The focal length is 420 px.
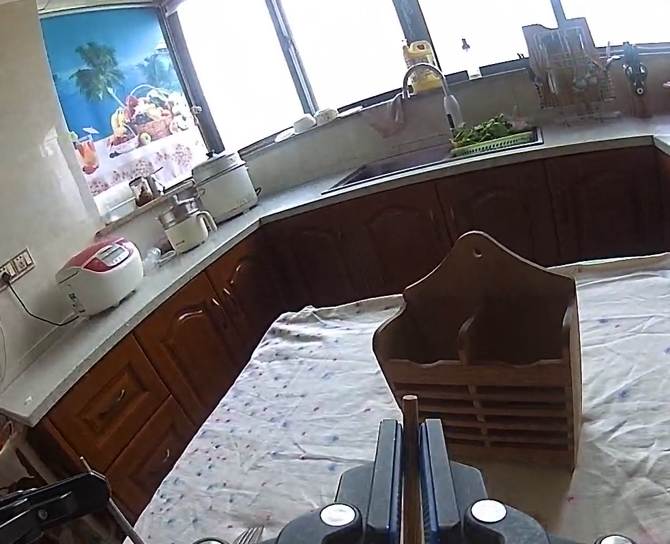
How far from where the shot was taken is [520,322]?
296 millimetres

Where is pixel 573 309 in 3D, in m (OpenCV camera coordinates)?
(0.160, 0.022, 0.250)

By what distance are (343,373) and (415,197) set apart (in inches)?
36.94

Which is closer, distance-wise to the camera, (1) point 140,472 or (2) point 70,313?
(1) point 140,472

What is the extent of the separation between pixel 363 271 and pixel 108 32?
1940 mm

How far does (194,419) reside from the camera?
4.027ft

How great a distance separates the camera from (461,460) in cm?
33.2

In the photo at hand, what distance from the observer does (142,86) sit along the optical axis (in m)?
2.012

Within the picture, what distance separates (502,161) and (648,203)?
482 mm

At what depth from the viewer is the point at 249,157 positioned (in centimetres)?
224.5

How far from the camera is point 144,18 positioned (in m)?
2.013

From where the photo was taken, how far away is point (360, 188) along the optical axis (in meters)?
1.420

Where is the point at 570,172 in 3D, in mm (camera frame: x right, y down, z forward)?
(686, -321, 1096)

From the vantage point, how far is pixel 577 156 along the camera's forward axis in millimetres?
1064

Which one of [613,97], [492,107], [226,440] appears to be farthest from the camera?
[492,107]

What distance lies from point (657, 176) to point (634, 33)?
3.056 feet

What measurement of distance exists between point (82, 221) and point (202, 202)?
60.0 centimetres

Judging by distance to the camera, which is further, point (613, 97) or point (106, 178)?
point (106, 178)

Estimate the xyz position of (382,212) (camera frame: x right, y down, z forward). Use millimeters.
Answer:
(159, -206, 1432)

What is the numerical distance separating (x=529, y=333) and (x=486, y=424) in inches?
3.11

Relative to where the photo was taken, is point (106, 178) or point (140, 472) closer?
point (140, 472)

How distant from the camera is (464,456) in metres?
0.331

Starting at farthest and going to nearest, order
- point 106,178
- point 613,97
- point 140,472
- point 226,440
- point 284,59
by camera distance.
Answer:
point 284,59 → point 106,178 → point 613,97 → point 140,472 → point 226,440
